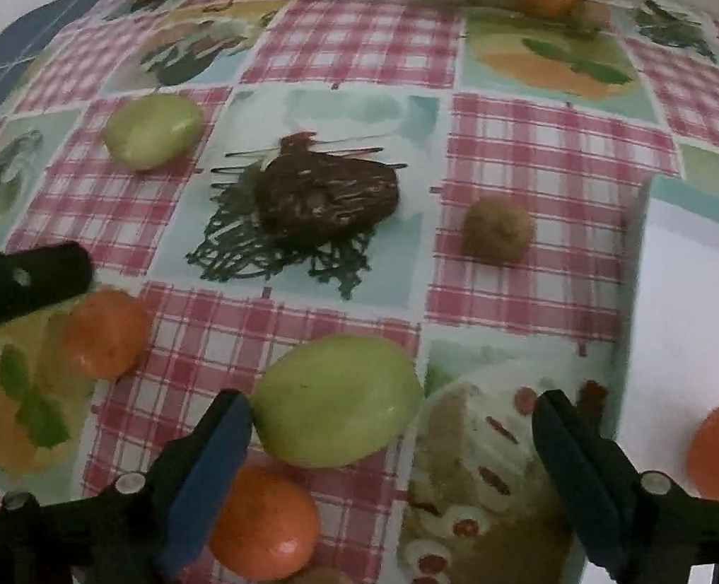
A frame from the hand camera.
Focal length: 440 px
Query: Which is the far one, point (366,215) or point (520,558)?
Result: point (366,215)
Query: Which is the far one, point (432,218) or point (408,458)?
Result: point (432,218)
Query: Which is the far one, point (649,413) or point (434,100)?
Result: point (434,100)
Query: Tell me the distance from the viewpoint to point (336,205). Use inches. Just the number.
Result: 6.3
Query: distance from point (520,558) to point (336,205)? Use inches. Just the number.
Result: 5.6
